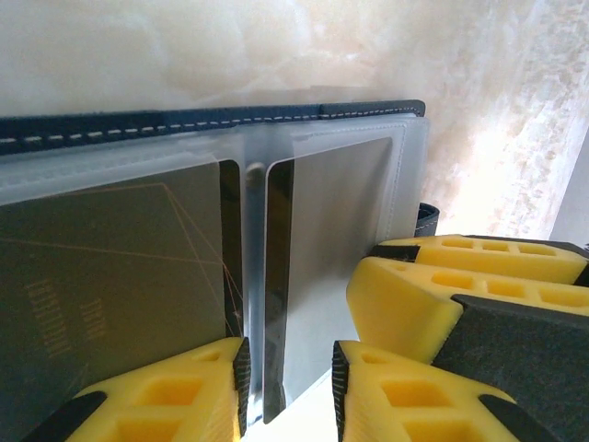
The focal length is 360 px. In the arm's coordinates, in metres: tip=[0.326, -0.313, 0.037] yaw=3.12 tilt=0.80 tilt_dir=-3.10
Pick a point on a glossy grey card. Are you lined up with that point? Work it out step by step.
Glossy grey card: at (336, 231)
Where the gripper would land if it went straight down: (266, 338)
Error right in the image ≈ 0.027 m
Error up in the image ≈ 0.024 m
Image right, in the arm's axes = (cos(yaw), sin(yaw)) = (cos(3.12), sin(3.12)) = (-1.000, 0.022)
Image up, in the arm's axes = (-sin(yaw), cos(yaw)) = (-0.022, -1.000)
Move = error right × image right + error up × image up = 0.027 × (-1.000, 0.022) + 0.024 × (-0.022, -1.000) = (-0.028, -0.023) m
Target = tip + move = (0.326, -0.313) + (-0.028, -0.023) = (0.298, -0.336) m
Distance to move = √((-0.028)² + (-0.023)²) = 0.036 m
Lined up (within 0.02 m)? 0.036 ≥ 0.02, so no
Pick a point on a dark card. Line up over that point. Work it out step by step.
Dark card: at (111, 267)
Where the gripper would land if it went straight down: (266, 338)
Error right in the image ≈ -0.035 m
Error up in the image ≈ 0.037 m
Image right, in the arm's axes = (cos(yaw), sin(yaw)) = (cos(3.12), sin(3.12)) = (-1.000, 0.022)
Image up, in the arm's axes = (-sin(yaw), cos(yaw)) = (-0.022, -1.000)
Move = error right × image right + error up × image up = -0.035 × (-1.000, 0.022) + 0.037 × (-0.022, -1.000) = (0.034, -0.038) m
Target = tip + move = (0.326, -0.313) + (0.034, -0.038) = (0.360, -0.351) m
Distance to move = √(0.034² + (-0.038)²) = 0.051 m
Lined up before moving (within 0.02 m)? 0.051 ≥ 0.02, so no
